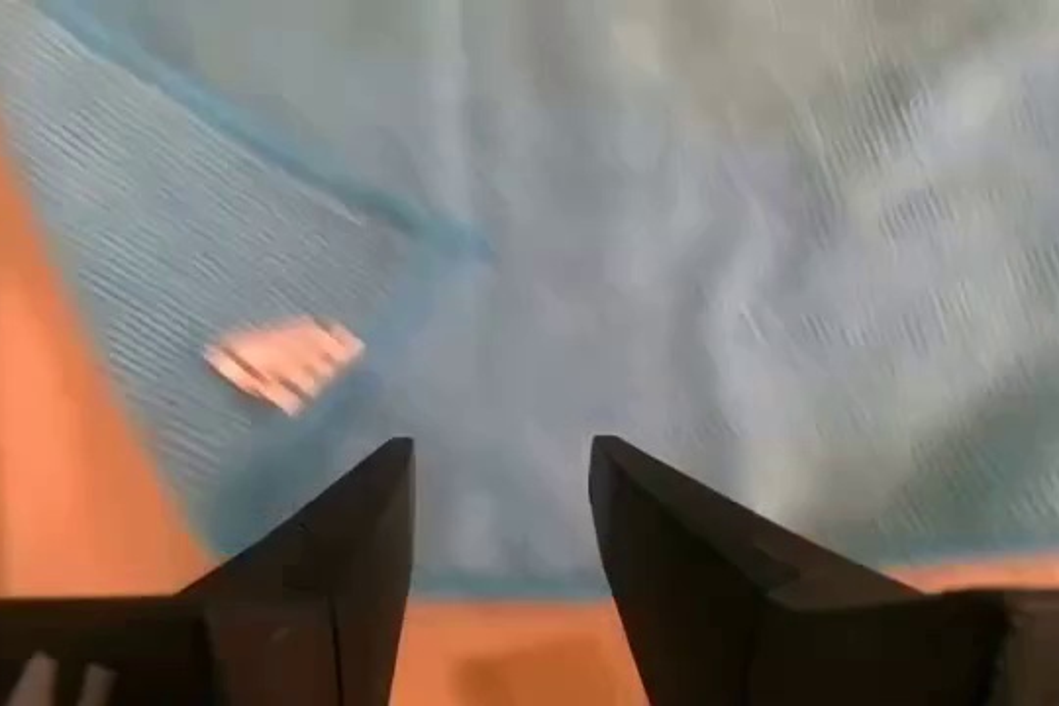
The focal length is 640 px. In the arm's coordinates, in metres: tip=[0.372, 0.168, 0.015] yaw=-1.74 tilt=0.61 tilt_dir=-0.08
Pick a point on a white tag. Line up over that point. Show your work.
White tag: at (283, 363)
Going straight down, the gripper lands at: (505, 472)
Gap right in the picture ≈ -0.048 m
Gap up in the picture ≈ 0.023 m
Picture right, in the arm's axes = (cos(yaw), sin(yaw)) = (cos(-1.74), sin(-1.74)) = (-0.168, -0.986)
Picture up, in the arm's axes = (-sin(yaw), cos(yaw)) = (0.986, -0.168)
Move = gap right × picture right + gap up × picture up = -0.048 × (-0.168, -0.986) + 0.023 × (0.986, -0.168) = (0.031, 0.043) m
Goal = tip + move = (0.372, 0.168) + (0.031, 0.043) = (0.403, 0.211) m
Distance to move = √(0.031² + 0.043²) = 0.053 m
Lined up to begin with (within 0.02 m)? 0.053 ≥ 0.02, so no
